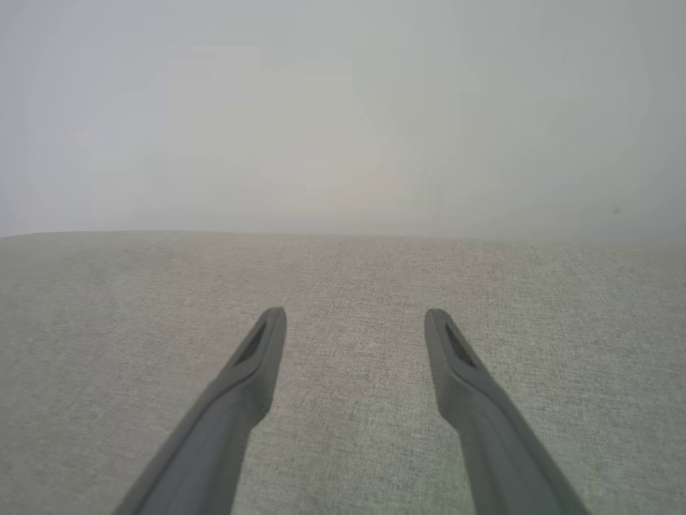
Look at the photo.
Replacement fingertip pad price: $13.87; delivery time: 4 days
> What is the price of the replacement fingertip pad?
The replacement fingertip pad costs $13.87.
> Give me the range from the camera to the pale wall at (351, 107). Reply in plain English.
It's 424 mm away.
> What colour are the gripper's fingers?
The gripper's fingers are grey.
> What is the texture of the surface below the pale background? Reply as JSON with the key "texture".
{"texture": "fine, speckled, fabric-like"}
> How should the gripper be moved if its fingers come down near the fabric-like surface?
Lower it slowly and gently so the fingertips don't snag or press into the surface.
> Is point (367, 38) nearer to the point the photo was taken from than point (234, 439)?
No
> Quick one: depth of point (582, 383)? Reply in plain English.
Estimated at 161 mm.
